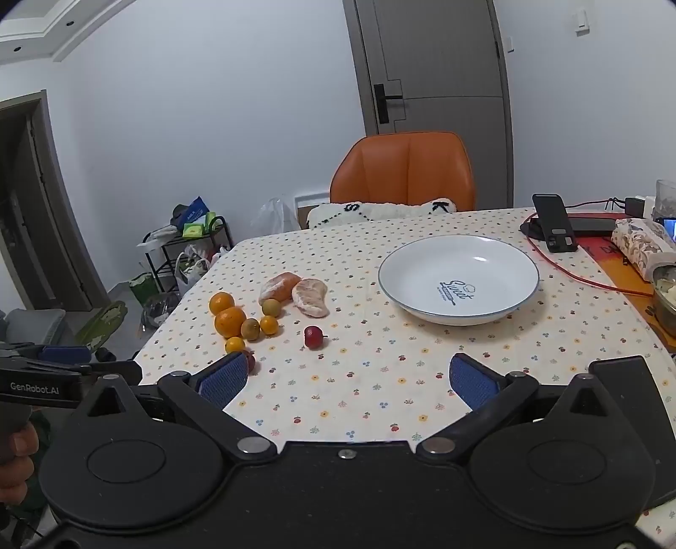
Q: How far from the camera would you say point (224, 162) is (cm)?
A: 183.9
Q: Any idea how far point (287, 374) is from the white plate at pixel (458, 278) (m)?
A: 0.263
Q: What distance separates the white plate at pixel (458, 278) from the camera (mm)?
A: 427
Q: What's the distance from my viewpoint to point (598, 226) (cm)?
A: 48.4
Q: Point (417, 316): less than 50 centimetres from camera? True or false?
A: True.
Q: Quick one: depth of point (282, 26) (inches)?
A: 54.6
